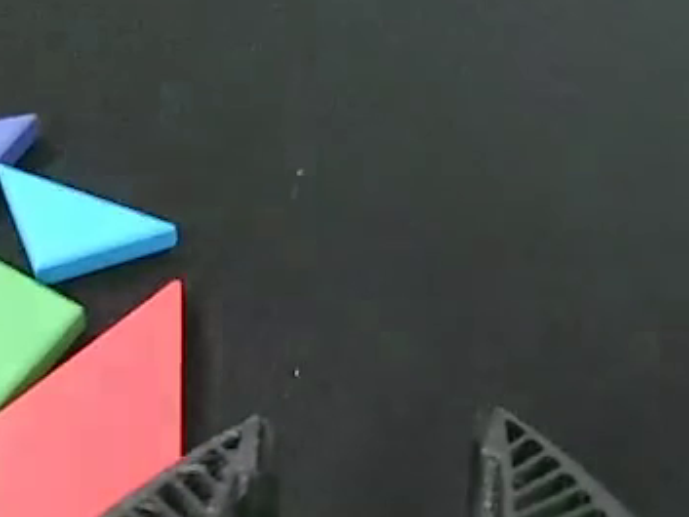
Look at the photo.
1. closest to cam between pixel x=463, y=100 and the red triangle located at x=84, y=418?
Going with the red triangle located at x=84, y=418.
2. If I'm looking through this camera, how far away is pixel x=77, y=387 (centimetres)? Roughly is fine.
About 19 centimetres.
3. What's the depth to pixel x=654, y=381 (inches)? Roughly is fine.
It's 8 inches away.
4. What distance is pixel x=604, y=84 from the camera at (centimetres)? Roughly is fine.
Its depth is about 26 centimetres.
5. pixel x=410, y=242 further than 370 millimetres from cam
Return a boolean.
False
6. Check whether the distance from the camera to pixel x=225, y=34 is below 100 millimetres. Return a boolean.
False
